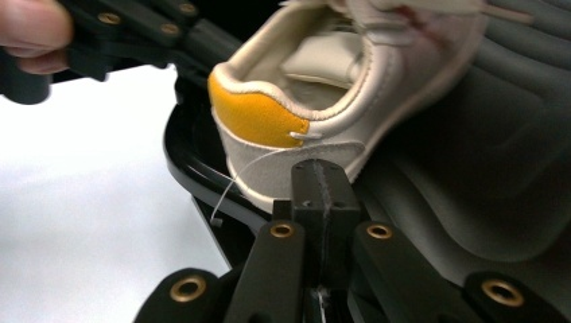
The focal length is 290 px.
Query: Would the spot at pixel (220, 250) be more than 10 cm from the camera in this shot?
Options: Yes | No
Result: Yes
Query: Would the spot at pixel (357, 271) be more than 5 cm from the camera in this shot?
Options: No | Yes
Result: Yes
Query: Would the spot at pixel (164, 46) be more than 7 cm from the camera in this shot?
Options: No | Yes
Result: Yes
